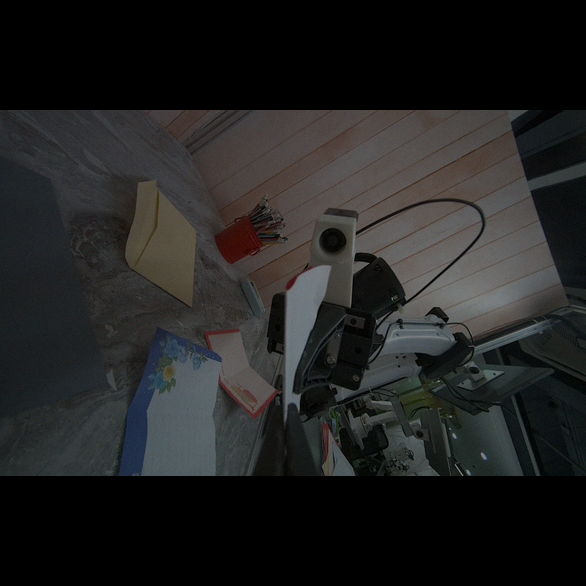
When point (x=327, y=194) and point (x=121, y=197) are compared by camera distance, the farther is point (x=327, y=194).
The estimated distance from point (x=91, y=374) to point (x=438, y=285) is 35 inches.
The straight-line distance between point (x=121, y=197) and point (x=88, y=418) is 11 inches.
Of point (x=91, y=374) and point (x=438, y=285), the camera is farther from point (x=438, y=285).
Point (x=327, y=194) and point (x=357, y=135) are 7 inches apart.
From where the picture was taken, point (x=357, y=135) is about 26 inches away.
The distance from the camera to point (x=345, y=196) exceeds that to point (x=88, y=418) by 21 inches.
